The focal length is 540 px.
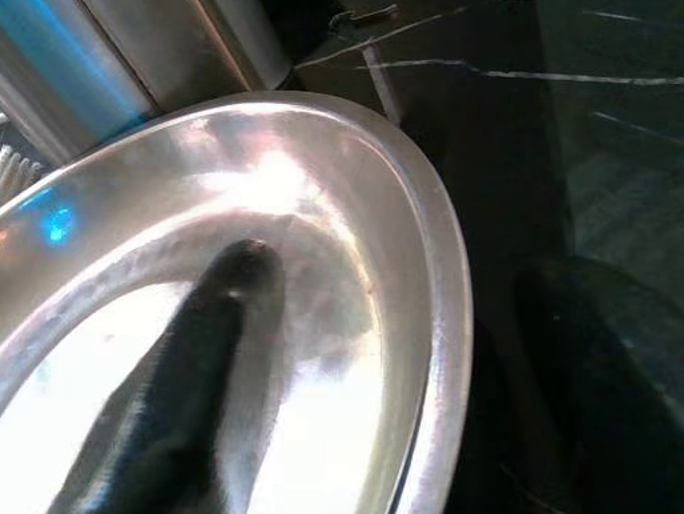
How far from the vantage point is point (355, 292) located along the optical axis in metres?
0.13

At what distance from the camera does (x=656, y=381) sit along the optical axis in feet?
0.21

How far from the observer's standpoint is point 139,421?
0.06 metres

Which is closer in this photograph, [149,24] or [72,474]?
[72,474]

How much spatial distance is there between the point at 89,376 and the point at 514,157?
0.453 feet

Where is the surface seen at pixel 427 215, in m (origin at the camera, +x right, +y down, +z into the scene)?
(0.015, -0.007, 0.094)

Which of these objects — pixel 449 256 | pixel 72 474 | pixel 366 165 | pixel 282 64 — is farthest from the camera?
pixel 282 64

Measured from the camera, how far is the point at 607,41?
0.531ft

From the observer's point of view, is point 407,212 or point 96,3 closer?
point 407,212

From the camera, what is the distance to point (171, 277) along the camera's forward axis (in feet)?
0.56

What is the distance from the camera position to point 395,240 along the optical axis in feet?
0.37

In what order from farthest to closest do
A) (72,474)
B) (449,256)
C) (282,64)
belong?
1. (282,64)
2. (449,256)
3. (72,474)

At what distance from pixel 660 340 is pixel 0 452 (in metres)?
0.17

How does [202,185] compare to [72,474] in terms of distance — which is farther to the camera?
[202,185]

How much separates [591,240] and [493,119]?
0.06m

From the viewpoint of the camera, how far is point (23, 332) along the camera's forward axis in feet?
0.60

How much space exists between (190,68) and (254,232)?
0.07 m

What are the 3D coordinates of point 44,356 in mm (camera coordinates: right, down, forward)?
(-98, 33, 172)

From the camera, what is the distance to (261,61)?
206 millimetres

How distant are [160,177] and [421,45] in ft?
0.38

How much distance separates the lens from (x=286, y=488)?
0.335 ft

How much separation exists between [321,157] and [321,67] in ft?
0.35

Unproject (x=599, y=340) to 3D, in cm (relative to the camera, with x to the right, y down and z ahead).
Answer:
(3.5, 1.1, 7.2)
